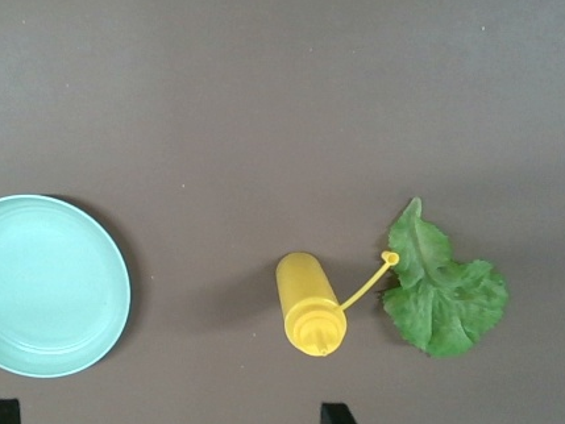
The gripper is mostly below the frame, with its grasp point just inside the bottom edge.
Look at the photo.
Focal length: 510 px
Operator: am I lined up on the yellow squeeze bottle near x=312, y=311 to within 4 cm
Robot: No.
Operator: how far is the leaf near x=447, y=302 off the gripper centerline, left or right?
Robot: Right: 25.7 cm.
Operator: The mint-green plate near x=34, y=273 — left of the gripper or not?
Robot: Yes.
